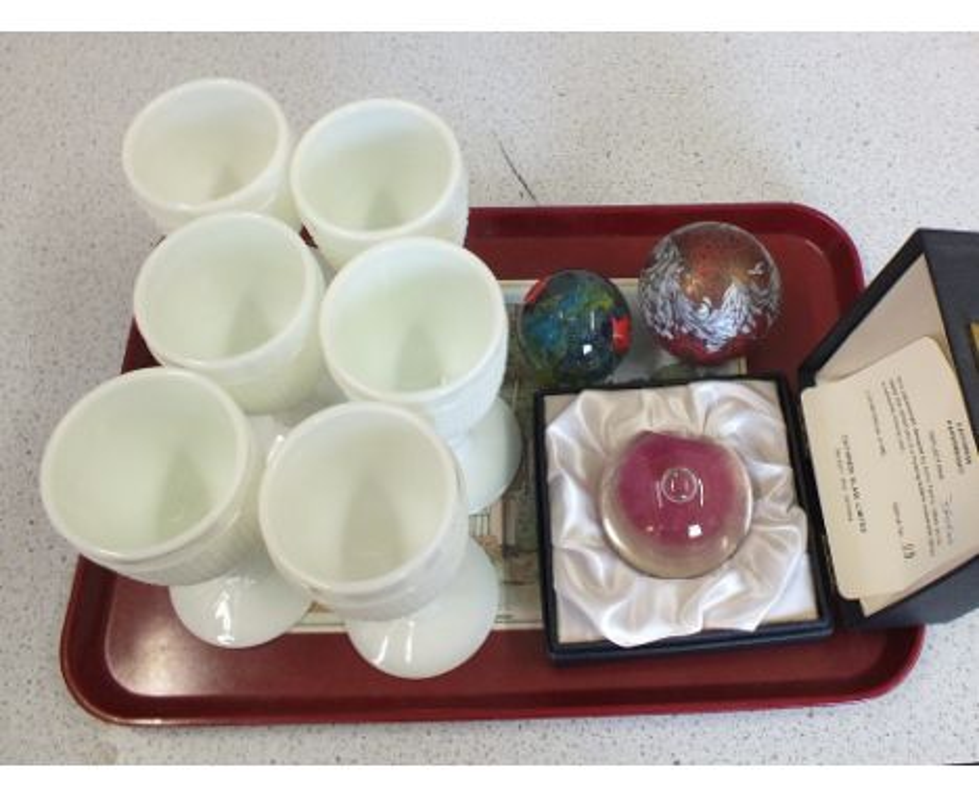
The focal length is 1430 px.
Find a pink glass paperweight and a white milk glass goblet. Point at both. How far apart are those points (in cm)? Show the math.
Pink glass paperweight: at (676, 505), depth ≈ 67.8 cm
White milk glass goblet: at (170, 500), depth ≈ 66.4 cm
Offset in the image plane ≈ 23.7 cm
Depth offset = 67.8 - 66.4 = 1.4 cm
Straight-line distance = √(offset in the image plane² + depth offset²) = √(23.7² + 1.4²) = 23.7 cm
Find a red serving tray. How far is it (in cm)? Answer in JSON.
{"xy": [507, 668], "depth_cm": 70.7}
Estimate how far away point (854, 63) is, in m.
0.895
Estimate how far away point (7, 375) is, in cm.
80.5
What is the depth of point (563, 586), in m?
0.681
